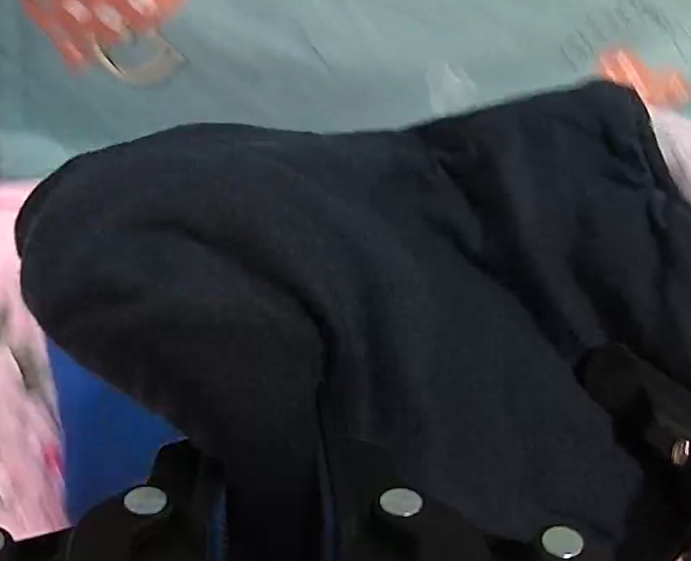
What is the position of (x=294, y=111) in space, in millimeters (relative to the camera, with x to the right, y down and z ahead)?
(-44, -153, 465)

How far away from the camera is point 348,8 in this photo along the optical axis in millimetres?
406

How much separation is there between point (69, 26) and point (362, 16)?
0.249 meters

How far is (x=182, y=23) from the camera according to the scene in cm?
38.2

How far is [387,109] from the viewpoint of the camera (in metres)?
0.482

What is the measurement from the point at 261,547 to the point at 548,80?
21.07 inches

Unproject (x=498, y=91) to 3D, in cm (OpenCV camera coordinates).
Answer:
(15.8, -18.7, 49.5)

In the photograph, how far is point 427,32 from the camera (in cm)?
43.8

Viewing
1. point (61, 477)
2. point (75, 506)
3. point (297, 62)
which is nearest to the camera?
point (75, 506)

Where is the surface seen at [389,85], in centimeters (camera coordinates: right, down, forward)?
(4.3, -17.7, 46.5)

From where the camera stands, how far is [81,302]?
9.4 cm

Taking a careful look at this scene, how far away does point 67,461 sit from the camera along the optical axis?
0.824 feet

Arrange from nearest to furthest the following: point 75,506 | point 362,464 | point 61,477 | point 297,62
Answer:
point 362,464 < point 75,506 < point 61,477 < point 297,62

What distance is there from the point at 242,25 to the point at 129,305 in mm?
372

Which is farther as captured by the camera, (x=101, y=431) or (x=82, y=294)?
(x=101, y=431)

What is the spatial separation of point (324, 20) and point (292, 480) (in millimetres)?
405

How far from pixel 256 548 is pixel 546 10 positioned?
20.56 inches

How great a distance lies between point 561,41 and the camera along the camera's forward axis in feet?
1.564

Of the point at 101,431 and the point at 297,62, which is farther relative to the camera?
the point at 297,62

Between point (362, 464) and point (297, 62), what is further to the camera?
point (297, 62)

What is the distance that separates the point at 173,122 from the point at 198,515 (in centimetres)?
43.8

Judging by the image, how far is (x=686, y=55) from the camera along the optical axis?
51.6 cm

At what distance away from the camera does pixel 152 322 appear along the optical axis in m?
0.093
